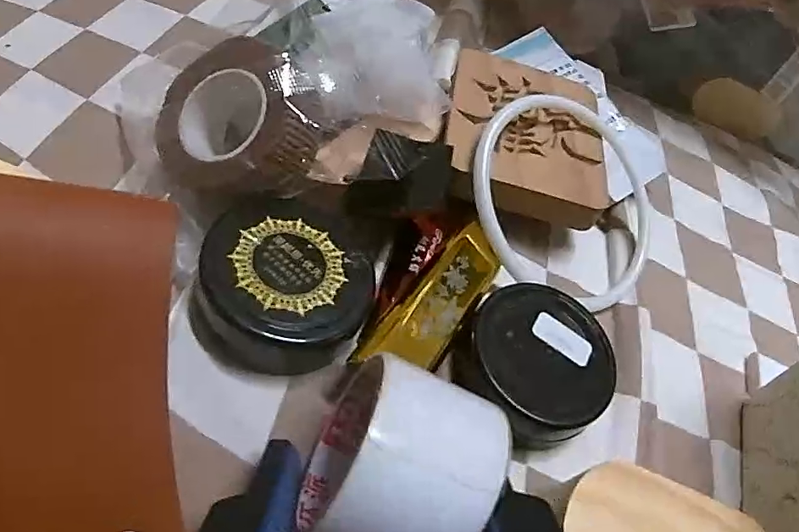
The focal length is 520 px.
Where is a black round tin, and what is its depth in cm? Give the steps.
Pixel: (284, 290)
Edge pixels: (199, 260), (366, 316)
Size in pixels = sqrt((366 - 199)**2 + (316 - 260)**2) = 176 px
Actual size ~ 4.6 cm
Distance = focal length * actual size / size in pixels = 520 * 4.6 / 176 = 13.6 cm
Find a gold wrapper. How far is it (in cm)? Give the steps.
Pixel: (420, 324)
Edge pixels: (413, 289), (457, 329)
Size in pixels = sqrt((457 - 413)**2 + (329 - 289)**2) = 59 px
Actual size ~ 1.7 cm
Distance = focal length * actual size / size in pixels = 520 * 1.7 / 59 = 15.0 cm
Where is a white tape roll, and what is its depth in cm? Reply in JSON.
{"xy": [411, 458], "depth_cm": 9.4}
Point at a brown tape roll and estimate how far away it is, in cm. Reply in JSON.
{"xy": [67, 267], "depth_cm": 8.7}
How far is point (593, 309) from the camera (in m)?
0.176
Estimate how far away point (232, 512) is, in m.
0.094
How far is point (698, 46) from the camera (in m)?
0.249
